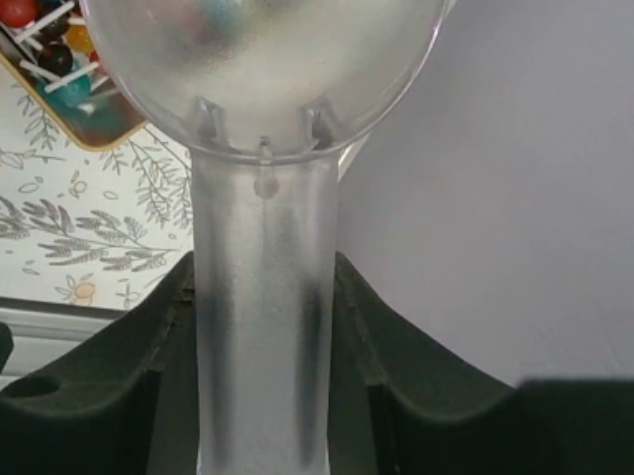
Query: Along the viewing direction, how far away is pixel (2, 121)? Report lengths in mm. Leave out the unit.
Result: 264
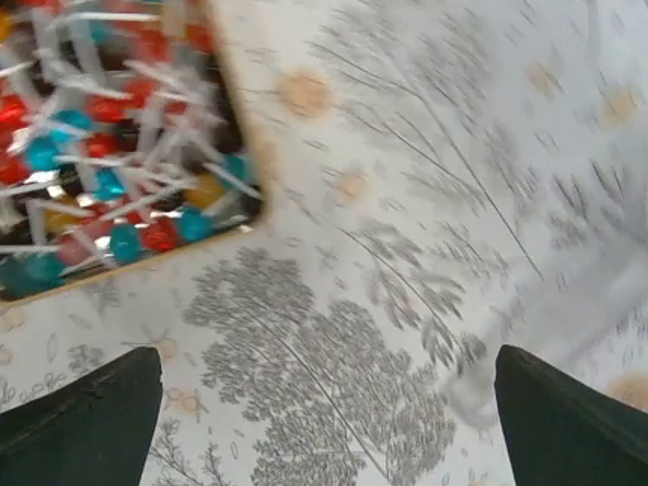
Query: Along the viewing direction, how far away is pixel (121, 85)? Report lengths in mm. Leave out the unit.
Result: 242
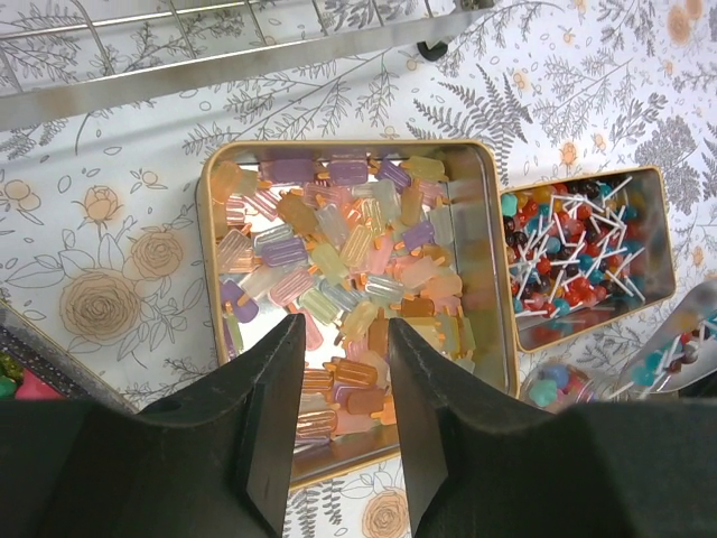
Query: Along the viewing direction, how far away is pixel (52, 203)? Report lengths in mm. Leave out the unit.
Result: 230
